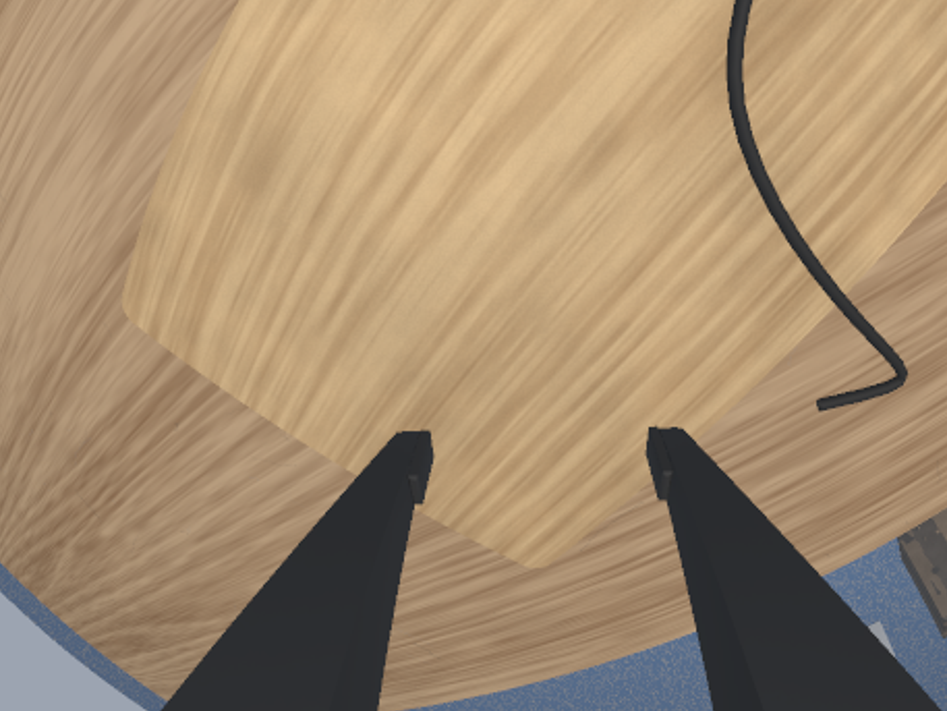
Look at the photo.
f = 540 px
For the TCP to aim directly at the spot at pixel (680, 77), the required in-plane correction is 1.7 inches right and 2.9 inches up.
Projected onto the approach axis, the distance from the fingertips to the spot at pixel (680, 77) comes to 3.1 inches.
